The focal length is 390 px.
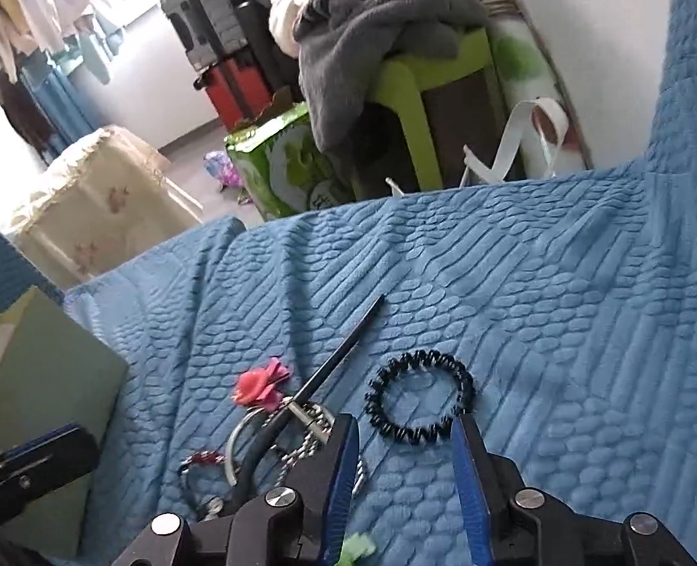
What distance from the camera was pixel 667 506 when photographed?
0.10 meters

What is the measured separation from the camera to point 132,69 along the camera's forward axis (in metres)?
1.76

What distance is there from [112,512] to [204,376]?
0.13 meters

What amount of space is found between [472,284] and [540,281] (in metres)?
0.04

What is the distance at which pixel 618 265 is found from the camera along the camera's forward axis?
19.7 cm

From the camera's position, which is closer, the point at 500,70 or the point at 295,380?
the point at 295,380

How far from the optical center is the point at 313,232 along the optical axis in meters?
0.30

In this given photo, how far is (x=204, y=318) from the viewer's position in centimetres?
27.7

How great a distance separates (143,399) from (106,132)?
702mm

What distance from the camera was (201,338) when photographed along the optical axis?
10.46 inches

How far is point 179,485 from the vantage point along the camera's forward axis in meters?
0.19

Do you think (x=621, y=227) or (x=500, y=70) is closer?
(x=621, y=227)

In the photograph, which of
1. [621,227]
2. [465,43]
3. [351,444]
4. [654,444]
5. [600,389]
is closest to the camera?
[351,444]

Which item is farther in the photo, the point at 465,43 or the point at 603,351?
the point at 465,43

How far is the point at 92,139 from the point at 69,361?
0.66 m

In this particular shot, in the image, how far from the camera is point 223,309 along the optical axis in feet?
0.92

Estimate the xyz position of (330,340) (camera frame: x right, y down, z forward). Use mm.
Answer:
(-11, 34, 229)

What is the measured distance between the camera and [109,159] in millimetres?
660

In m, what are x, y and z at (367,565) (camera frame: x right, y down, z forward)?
(0.005, 0.126, 0.138)

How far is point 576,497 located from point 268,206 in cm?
75.1

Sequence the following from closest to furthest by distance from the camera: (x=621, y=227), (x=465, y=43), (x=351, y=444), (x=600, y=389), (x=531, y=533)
(x=531, y=533)
(x=351, y=444)
(x=600, y=389)
(x=621, y=227)
(x=465, y=43)

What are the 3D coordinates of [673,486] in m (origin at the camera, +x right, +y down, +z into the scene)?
(0.146, 0.090, 0.108)

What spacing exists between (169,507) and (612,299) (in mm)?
293
